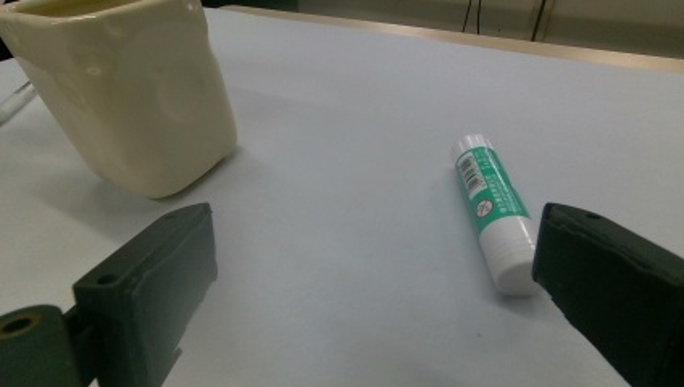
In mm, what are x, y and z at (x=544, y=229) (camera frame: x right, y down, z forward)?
(48, 9, 82)

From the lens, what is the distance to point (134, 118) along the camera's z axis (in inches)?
6.99

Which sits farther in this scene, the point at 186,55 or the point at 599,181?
the point at 599,181

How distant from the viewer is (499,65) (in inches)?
13.32

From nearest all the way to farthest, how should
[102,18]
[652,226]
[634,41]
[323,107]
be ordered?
[102,18]
[652,226]
[323,107]
[634,41]

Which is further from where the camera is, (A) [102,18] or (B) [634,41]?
(B) [634,41]

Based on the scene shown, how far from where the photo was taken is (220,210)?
21.0 cm

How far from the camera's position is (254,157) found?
0.25m

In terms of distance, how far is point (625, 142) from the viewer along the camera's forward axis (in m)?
0.23

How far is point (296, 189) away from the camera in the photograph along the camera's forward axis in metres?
0.22

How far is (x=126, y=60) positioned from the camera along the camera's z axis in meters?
0.16

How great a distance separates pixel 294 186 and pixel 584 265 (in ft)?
0.56

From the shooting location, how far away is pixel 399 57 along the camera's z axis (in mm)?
368

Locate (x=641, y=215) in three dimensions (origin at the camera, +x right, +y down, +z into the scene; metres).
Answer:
(0.160, 0.012, 0.186)

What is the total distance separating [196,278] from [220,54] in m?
0.39

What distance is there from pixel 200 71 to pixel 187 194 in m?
0.08

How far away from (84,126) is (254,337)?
14.3cm

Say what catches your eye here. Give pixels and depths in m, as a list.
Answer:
- green-and-white glue stick (491,212): 0.164 m
